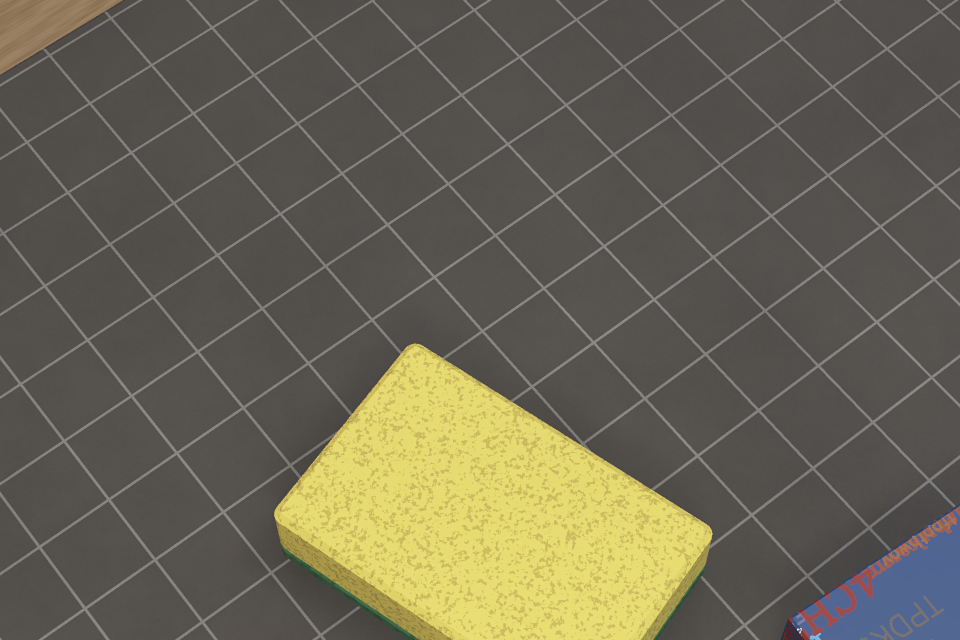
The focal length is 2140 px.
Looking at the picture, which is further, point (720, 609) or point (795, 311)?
point (795, 311)

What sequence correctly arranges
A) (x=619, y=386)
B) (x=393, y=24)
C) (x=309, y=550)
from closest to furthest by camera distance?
(x=309, y=550), (x=619, y=386), (x=393, y=24)

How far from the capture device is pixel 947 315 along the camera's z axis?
65.3 cm

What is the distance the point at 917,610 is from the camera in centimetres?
58.1

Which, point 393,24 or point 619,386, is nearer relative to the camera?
point 619,386

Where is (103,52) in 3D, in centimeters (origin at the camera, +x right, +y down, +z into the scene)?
(-12.3, -8.8, 70.2)

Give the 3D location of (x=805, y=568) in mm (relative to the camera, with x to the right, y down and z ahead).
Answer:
(93, 71, 615)

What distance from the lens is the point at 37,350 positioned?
650mm

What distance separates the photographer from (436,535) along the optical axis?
589mm

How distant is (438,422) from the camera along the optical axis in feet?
1.986

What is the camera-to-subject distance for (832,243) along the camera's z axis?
0.666 m

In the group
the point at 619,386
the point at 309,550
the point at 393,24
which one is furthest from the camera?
the point at 393,24

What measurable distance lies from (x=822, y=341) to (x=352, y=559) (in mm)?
164

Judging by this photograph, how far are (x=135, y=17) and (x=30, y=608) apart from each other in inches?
8.16

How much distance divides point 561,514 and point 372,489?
0.053 m

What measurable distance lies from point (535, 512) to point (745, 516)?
0.069 metres

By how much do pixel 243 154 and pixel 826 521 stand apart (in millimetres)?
217

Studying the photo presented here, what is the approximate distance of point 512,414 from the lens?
1.990 feet

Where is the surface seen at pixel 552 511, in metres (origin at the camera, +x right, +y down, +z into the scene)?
(0.020, 0.053, 0.592)

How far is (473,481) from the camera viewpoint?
23.50 inches

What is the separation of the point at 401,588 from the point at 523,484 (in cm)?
4.5

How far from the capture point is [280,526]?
59.5cm
